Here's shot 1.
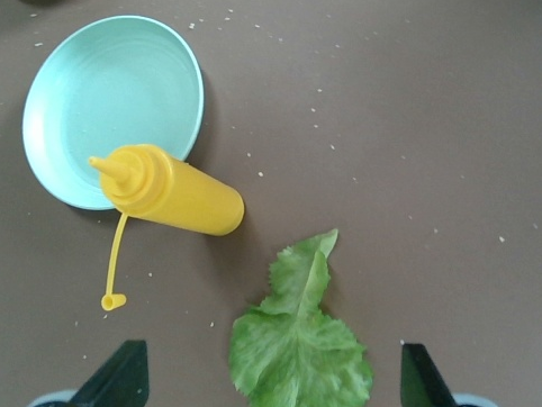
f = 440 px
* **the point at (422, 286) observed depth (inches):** 13.9
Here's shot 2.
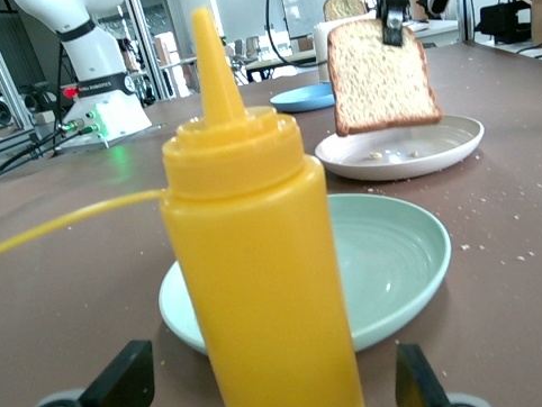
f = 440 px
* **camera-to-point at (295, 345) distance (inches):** 4.9
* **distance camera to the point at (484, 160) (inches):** 18.0
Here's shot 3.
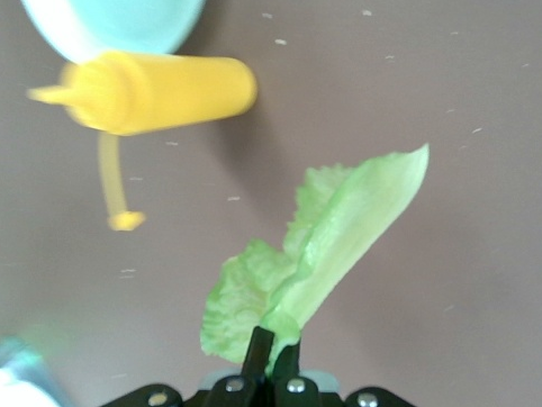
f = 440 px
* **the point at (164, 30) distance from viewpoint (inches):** 14.6
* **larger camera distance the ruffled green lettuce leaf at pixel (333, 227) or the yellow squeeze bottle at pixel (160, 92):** yellow squeeze bottle
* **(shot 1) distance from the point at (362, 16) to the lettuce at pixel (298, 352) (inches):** 12.3
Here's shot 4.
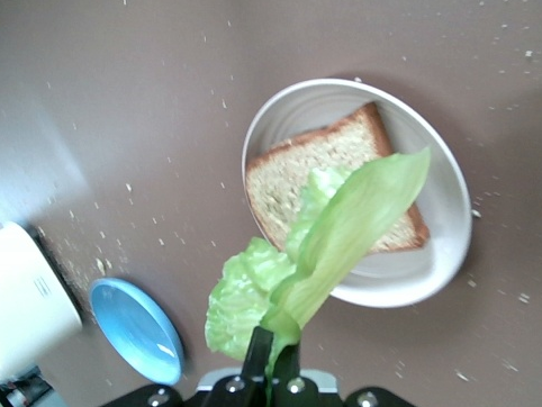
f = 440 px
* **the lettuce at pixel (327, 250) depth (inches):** 6.6
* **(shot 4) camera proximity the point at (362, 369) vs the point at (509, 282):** point at (509, 282)
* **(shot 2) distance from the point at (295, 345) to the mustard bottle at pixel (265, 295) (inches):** 0.8
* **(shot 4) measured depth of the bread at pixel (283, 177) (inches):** 14.2
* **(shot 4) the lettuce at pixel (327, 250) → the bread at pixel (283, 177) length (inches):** 7.8
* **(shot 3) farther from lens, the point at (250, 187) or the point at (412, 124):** point at (250, 187)
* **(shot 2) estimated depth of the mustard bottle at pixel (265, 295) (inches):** 4.6
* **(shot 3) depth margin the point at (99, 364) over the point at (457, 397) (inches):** 7.4
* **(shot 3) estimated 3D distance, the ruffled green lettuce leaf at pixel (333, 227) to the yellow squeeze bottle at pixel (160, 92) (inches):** 5.4
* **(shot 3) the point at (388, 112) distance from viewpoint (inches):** 12.7
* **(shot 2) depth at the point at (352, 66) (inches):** 18.5
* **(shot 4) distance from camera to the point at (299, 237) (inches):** 6.7
